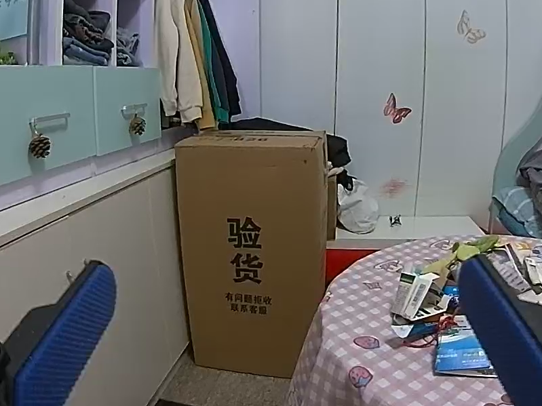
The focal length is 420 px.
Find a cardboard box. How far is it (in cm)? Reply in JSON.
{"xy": [249, 191], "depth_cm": 121.8}
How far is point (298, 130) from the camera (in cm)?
165.7
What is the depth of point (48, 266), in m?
0.699
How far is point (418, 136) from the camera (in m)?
1.817
